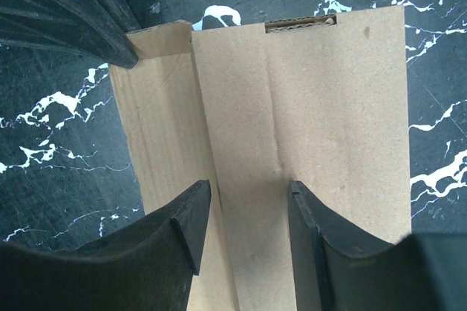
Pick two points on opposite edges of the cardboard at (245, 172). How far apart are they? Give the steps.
Actual span ≈ 14.8 cm
Endpoints: (139, 180), (407, 160)
Span in pixels = √((407 - 139)² + (180 - 160)²) = 269 px
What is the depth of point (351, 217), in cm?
15.3
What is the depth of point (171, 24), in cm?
17.2
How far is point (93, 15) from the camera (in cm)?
12.5
